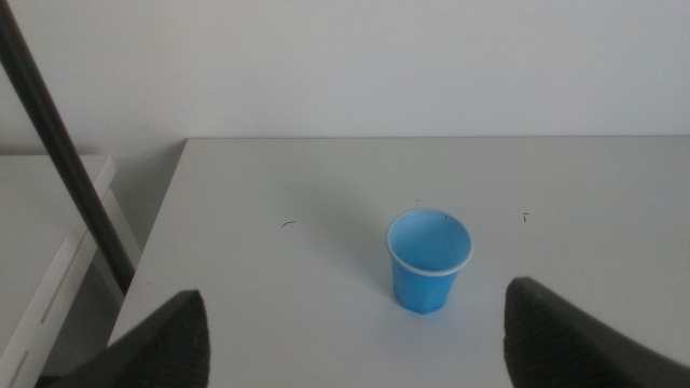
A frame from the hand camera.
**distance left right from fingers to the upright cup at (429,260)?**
right by 8 cm

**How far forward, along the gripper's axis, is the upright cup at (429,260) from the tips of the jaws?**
31 cm

